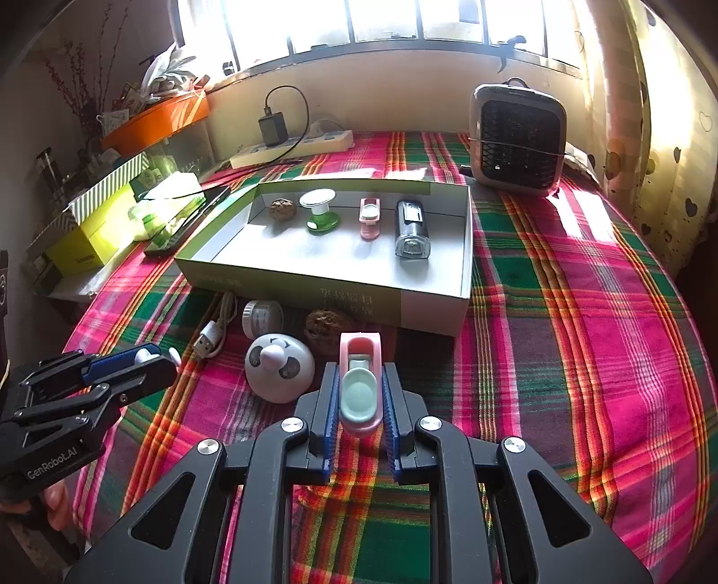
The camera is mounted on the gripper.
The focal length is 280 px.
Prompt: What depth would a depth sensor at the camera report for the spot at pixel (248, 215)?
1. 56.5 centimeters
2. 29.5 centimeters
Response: 2

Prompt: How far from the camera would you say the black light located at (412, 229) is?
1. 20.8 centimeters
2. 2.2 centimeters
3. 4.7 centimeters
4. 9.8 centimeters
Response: 1

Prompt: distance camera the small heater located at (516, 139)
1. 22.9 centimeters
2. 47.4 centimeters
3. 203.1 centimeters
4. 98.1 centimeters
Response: 1

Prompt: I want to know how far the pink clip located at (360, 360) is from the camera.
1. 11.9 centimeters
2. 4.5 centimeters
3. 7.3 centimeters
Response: 1

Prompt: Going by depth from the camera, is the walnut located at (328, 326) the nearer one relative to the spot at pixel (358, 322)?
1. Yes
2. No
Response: 1

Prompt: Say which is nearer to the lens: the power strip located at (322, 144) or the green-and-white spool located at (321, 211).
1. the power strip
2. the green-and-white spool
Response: 2

